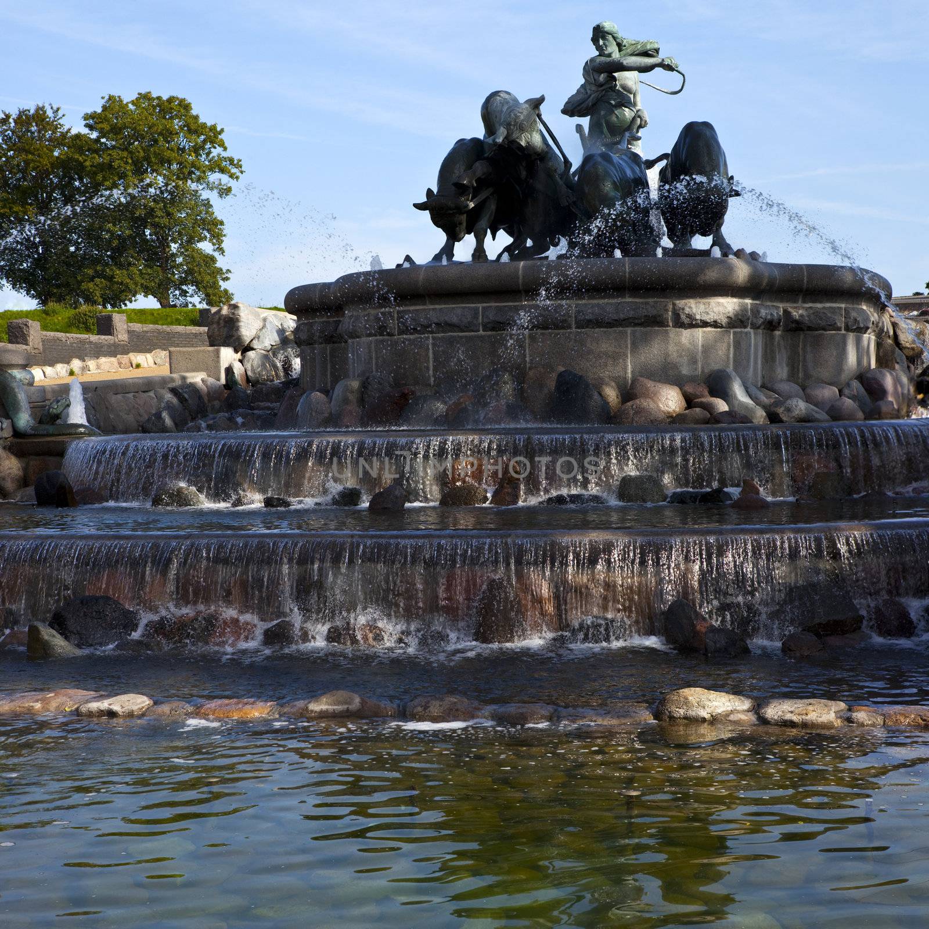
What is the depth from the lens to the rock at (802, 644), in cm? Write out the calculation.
Opposite edges: (781, 648), (823, 643)
Physical size across the line of sight ~ 24.6 cm
Apparent size = sqrt((823 - 781)**2 + (648 - 643)**2) = 42 px
Focal length ~ 1240 px
Distance from the camera = focal length * physical size / apparent size = 1240 * 24.6 / 42 = 726.3 cm
